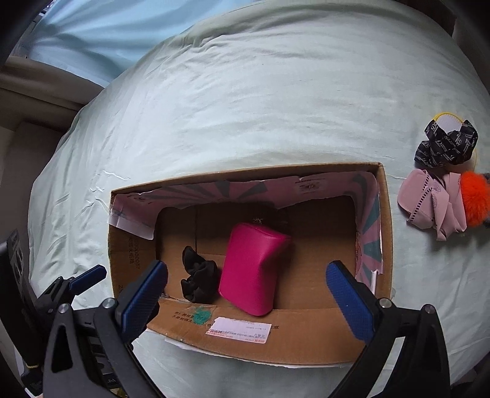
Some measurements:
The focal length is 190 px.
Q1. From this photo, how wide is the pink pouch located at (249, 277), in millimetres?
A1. Something like 64 mm.

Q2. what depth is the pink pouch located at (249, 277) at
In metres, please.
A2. Looks like 0.197 m.

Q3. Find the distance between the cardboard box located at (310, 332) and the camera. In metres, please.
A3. Roughly 0.150 m.

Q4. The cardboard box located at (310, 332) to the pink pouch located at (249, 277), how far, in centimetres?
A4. Somewhere around 9.0 cm.

